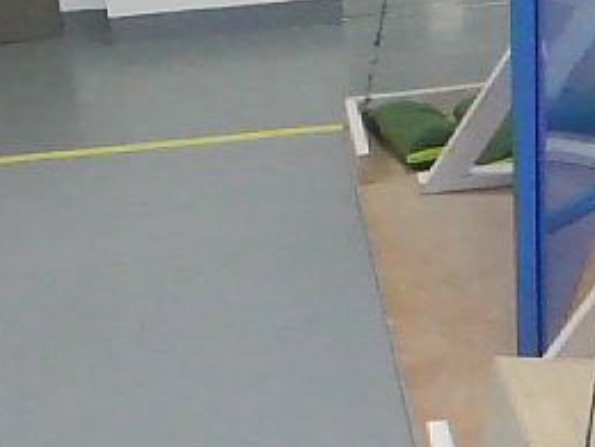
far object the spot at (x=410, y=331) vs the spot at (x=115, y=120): the spot at (x=115, y=120)
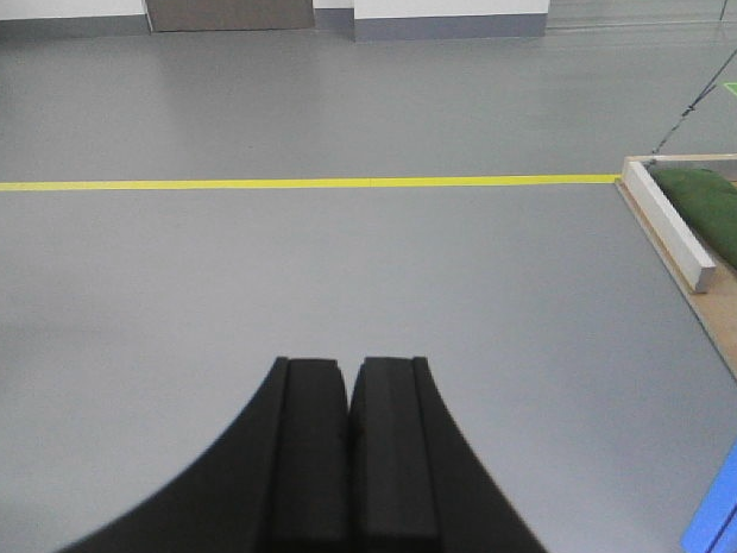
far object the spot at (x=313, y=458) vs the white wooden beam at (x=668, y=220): the white wooden beam at (x=668, y=220)
